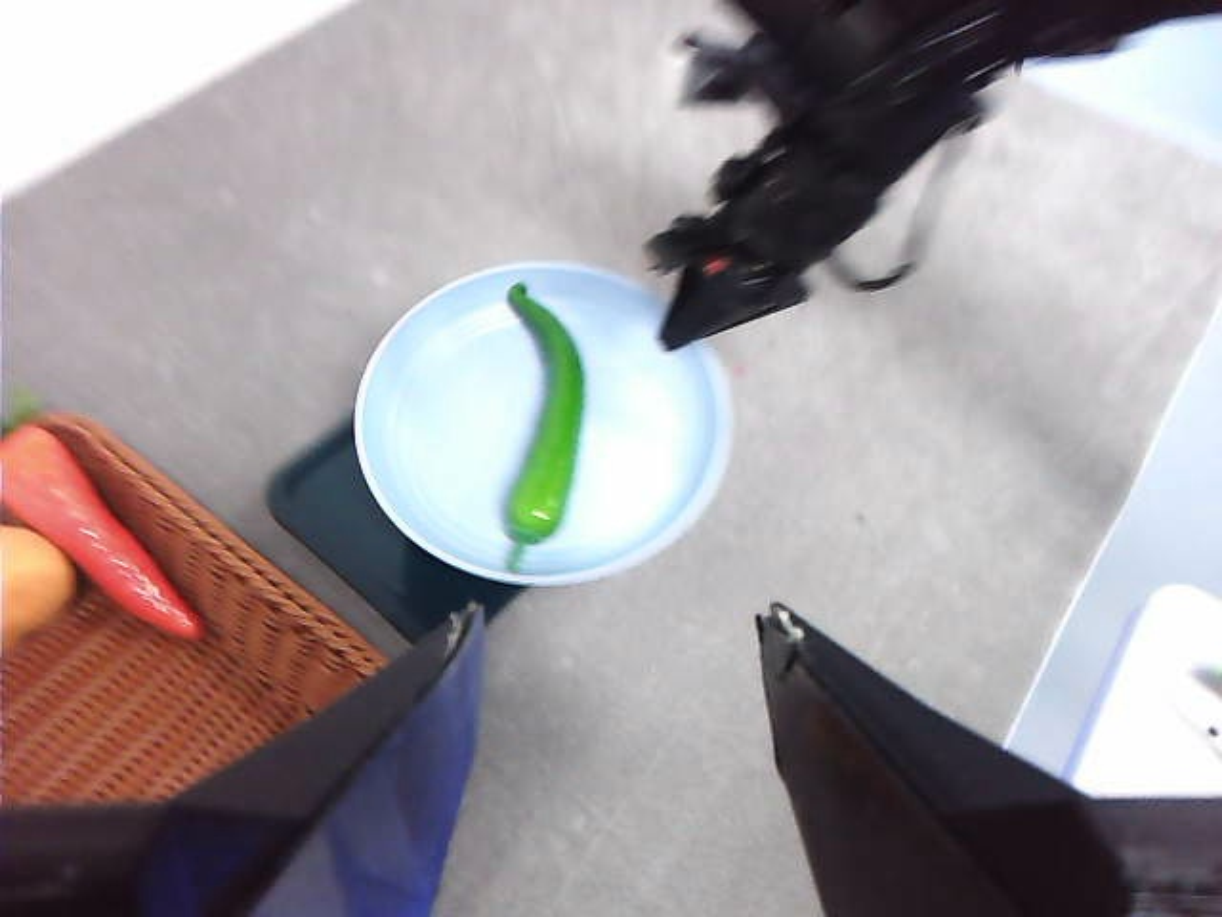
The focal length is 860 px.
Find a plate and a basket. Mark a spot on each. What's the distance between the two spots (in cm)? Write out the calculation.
Plate: at (650, 440), depth ≈ 46.1 cm
Basket: at (170, 648), depth ≈ 46.0 cm
Gap in the image plane ≈ 27.6 cm
Depth gap = 46.1 - 46.0 = 0.1 cm
Distance = √(gap in the image plane² + depth gap²) = √(27.6² + 0.1²) = 27.6 cm
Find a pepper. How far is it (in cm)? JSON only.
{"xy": [552, 411], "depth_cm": 44.8}
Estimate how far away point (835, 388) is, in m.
0.598
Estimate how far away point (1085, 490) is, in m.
0.565
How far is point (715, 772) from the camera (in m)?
0.451
